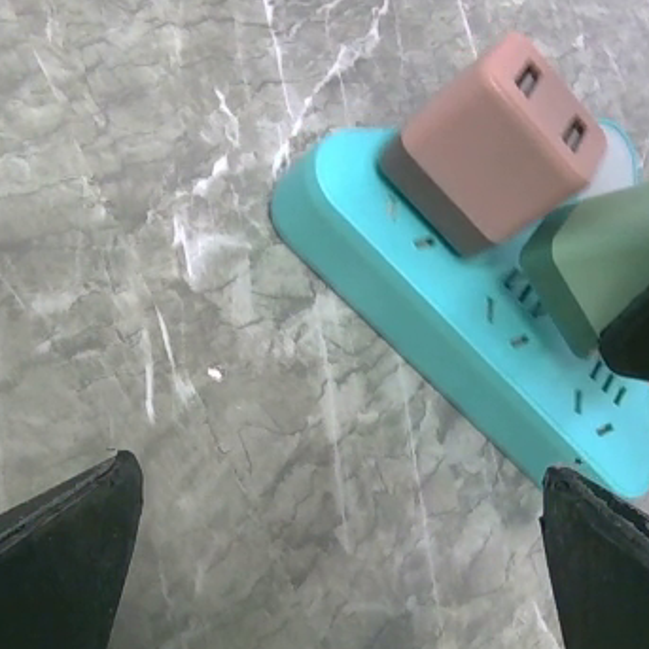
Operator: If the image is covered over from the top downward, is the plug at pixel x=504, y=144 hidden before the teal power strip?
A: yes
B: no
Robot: A
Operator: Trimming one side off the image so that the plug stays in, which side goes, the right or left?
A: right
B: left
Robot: B
